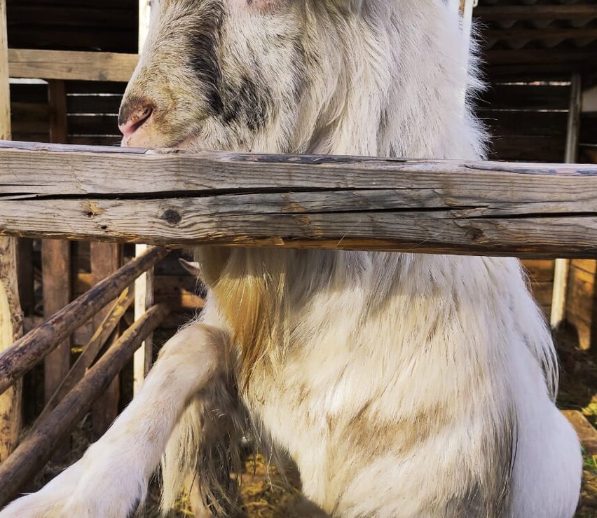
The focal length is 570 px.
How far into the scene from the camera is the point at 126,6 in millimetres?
4263

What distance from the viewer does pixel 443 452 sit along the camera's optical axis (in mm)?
1518

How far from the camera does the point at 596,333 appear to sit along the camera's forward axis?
222 inches

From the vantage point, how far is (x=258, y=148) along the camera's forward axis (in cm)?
143

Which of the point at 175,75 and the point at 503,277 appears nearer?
the point at 175,75

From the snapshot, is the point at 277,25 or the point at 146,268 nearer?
the point at 277,25

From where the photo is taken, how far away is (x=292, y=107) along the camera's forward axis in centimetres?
144

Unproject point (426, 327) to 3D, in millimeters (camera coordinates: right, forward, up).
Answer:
(334, 1498, -178)

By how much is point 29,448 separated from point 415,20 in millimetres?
1984

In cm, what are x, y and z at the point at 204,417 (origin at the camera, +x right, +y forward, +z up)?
(-29, 183, -49)

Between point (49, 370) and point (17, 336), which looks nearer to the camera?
point (17, 336)

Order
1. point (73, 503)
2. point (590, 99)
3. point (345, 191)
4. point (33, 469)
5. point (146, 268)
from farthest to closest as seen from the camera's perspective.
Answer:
point (590, 99) → point (146, 268) → point (33, 469) → point (73, 503) → point (345, 191)

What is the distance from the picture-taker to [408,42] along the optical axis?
1.55 metres

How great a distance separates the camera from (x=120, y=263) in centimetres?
434

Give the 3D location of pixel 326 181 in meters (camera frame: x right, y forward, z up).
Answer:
(0.04, 0.91, 0.12)

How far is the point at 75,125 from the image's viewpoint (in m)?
5.70

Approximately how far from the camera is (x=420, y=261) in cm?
149

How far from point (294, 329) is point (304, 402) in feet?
0.69

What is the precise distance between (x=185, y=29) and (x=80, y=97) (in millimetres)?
4718

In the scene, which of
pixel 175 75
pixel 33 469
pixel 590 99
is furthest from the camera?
pixel 590 99

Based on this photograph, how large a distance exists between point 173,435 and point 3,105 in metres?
2.02

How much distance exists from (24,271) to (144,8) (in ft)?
8.97

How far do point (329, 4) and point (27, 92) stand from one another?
5.27 metres
